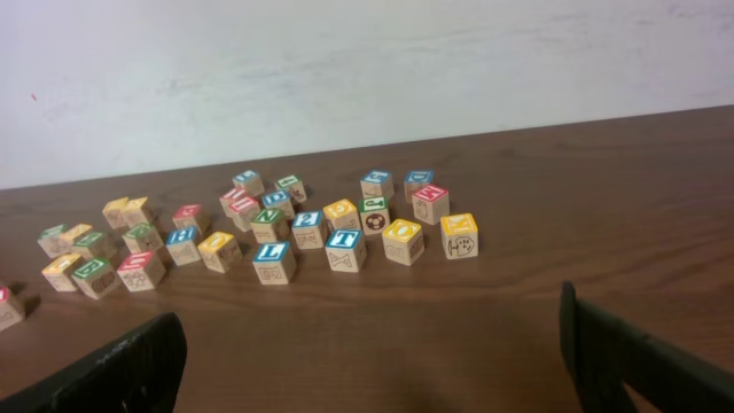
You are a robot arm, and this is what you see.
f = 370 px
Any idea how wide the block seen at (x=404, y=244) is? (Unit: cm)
3.9

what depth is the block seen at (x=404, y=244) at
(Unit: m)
0.351

